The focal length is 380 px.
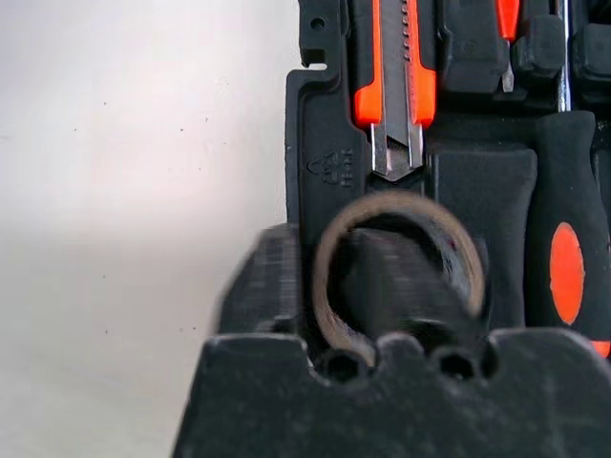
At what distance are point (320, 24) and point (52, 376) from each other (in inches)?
6.23

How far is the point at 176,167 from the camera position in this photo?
0.147m

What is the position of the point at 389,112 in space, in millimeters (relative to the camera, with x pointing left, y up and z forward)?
(-29, 39, 127)

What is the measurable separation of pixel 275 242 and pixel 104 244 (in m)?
0.084

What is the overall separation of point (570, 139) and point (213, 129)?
0.127 m

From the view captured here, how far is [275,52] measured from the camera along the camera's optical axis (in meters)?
0.154

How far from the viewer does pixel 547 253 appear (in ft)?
0.389

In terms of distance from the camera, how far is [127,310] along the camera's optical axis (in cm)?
13.8

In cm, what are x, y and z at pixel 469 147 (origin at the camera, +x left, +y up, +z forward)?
(-5.7, 2.7, 12.8)

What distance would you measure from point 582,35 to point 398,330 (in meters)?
0.132

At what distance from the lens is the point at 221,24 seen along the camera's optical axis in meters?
0.157

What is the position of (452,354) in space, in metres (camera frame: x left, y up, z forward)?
(-0.024, -0.021, 0.061)

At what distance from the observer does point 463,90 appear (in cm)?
13.1

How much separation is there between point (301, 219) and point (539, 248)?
3.02 inches

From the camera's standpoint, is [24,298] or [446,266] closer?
[446,266]

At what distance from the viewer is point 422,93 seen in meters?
0.128

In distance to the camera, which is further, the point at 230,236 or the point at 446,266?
the point at 230,236

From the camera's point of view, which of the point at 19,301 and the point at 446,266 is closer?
the point at 446,266

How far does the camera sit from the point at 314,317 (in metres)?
0.110

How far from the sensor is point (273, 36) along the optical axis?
15.5 centimetres

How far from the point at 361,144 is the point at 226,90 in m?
0.063
